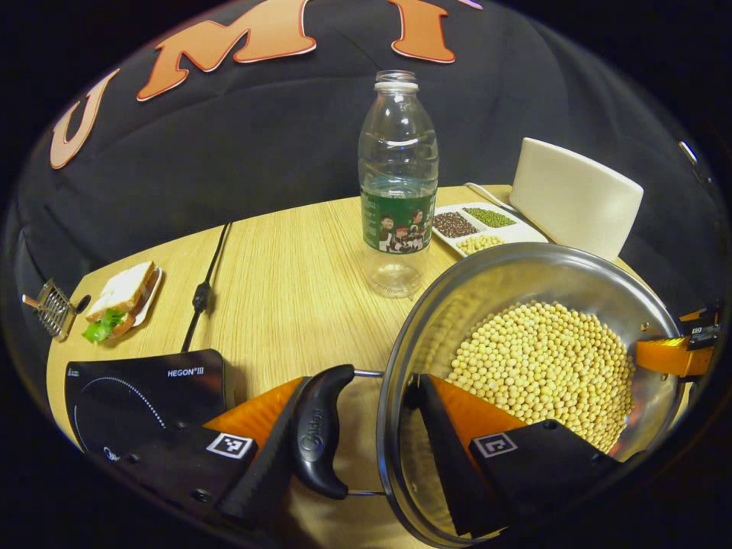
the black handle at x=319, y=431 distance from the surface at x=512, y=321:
0.185 m.
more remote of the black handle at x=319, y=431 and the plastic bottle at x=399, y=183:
The plastic bottle.
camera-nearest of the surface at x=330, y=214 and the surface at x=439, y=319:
The surface at x=439, y=319.
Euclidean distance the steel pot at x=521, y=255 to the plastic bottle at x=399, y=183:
0.117 m.
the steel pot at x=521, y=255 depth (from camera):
0.168 m.
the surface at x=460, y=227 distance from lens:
0.305 m.
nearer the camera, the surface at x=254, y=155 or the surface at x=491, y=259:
The surface at x=491, y=259.
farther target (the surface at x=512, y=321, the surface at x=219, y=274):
The surface at x=219, y=274.
